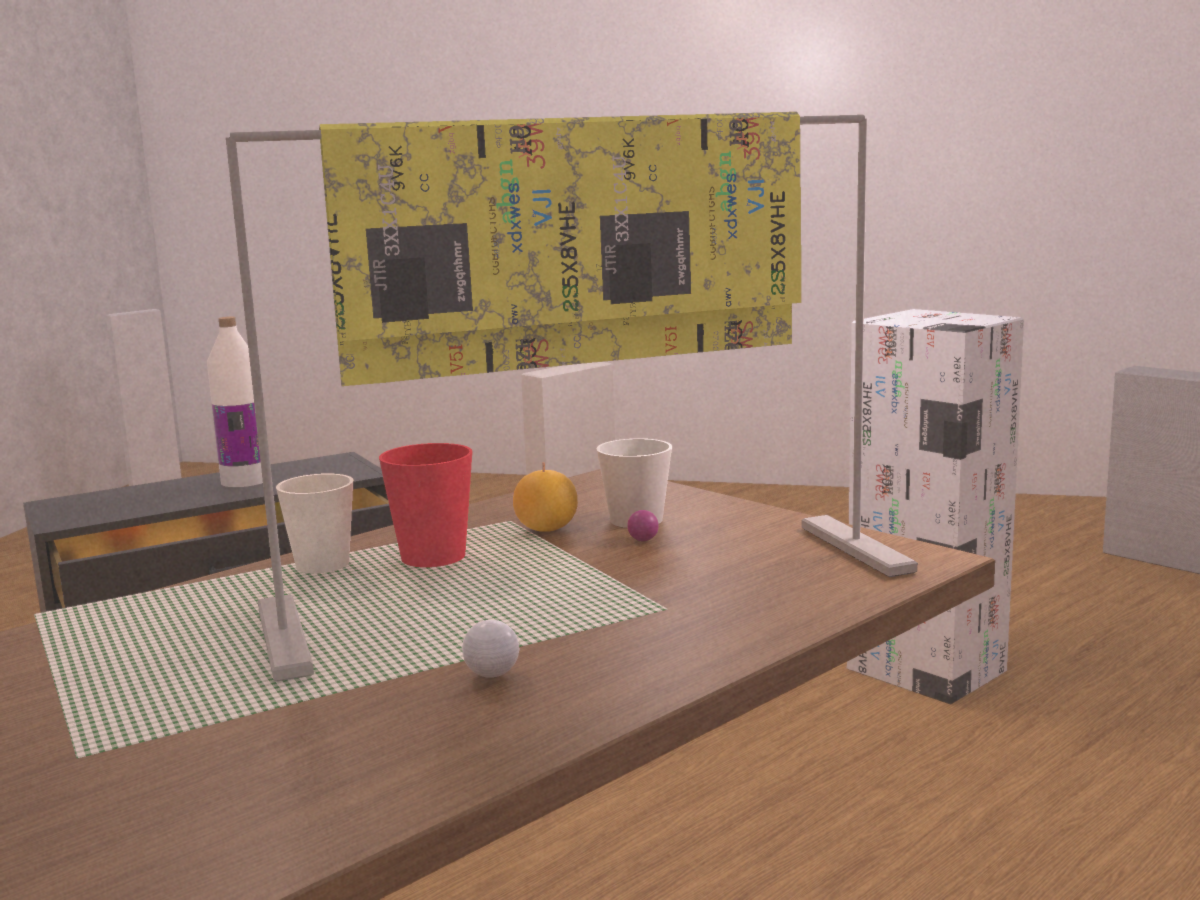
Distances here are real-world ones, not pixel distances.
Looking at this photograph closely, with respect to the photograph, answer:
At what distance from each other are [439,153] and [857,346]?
42.2cm

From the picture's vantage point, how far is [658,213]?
99.8cm

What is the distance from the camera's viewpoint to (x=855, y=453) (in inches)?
44.16

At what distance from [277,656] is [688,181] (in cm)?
50.9

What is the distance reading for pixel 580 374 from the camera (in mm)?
3624

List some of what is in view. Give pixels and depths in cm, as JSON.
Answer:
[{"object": "ball", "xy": [490, 648], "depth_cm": 87.4}]

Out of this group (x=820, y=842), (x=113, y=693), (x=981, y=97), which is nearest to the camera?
(x=113, y=693)

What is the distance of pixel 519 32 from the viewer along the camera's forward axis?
4.305 meters

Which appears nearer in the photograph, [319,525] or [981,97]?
[319,525]

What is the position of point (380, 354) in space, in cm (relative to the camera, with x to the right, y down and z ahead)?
(-17.7, -7.7, 96.2)

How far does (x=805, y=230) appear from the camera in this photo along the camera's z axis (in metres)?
4.201

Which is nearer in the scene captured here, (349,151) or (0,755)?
(0,755)

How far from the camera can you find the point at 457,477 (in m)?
1.126

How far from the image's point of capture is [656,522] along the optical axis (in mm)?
1188

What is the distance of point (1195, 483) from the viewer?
3340 mm

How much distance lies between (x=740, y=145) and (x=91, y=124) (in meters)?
4.188

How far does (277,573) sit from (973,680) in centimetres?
210.6

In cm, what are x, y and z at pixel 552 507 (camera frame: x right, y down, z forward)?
(-4.8, 5.8, 120.8)
